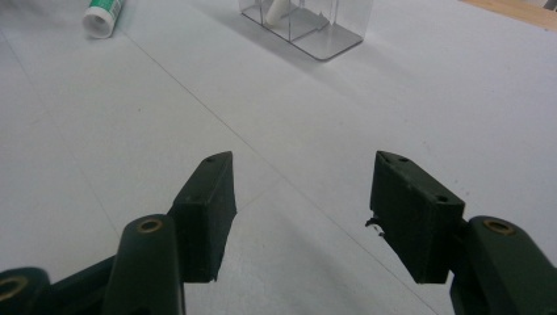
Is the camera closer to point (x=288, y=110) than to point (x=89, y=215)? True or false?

False

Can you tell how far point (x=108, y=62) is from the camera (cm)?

Around 25.5 cm

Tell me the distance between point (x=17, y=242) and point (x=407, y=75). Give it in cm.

Around 28.4 cm

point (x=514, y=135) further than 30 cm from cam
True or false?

False

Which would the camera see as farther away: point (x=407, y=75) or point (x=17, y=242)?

Point (x=407, y=75)

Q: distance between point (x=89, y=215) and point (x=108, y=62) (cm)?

Around 15.7 cm

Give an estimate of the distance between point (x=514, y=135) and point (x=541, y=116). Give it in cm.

Around 3.4 cm

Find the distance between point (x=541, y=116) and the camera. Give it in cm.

Around 20.3 cm

